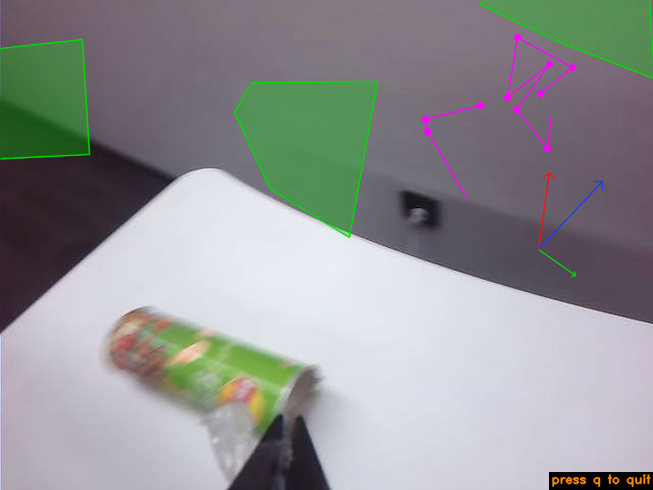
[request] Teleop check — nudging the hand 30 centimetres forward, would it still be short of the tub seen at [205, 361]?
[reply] No.
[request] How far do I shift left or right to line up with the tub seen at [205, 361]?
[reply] 11.1 centimetres left.
